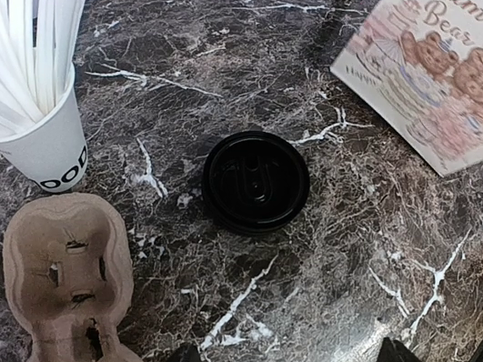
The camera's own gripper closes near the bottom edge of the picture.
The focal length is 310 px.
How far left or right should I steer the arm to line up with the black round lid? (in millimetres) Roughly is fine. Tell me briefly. 28 millimetres left, more or less.
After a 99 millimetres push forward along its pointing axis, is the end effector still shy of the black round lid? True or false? True.
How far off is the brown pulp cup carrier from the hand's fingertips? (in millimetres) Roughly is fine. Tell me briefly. Something like 224 millimetres.
